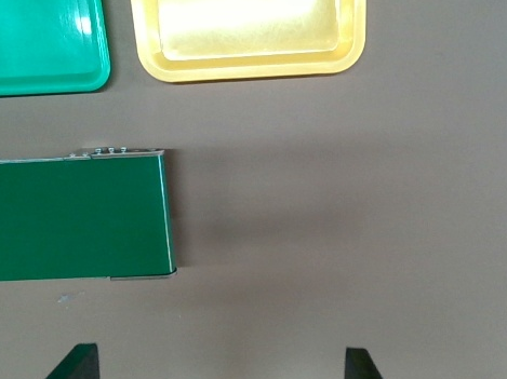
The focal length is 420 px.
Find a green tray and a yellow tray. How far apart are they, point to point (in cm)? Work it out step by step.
Green tray: at (81, 214), depth ≈ 49.9 cm
Yellow tray: at (225, 11), depth ≈ 49.5 cm
Gap across the image ≈ 29.7 cm
Depth gap = 49.9 − 49.5 = 0.4 cm
Total distance = √(gap across the image² + depth gap²) = √(29.7² + 0.4²) = 29.7 cm
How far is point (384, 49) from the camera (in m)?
0.512
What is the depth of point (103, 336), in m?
0.631
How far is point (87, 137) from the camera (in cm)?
54.0
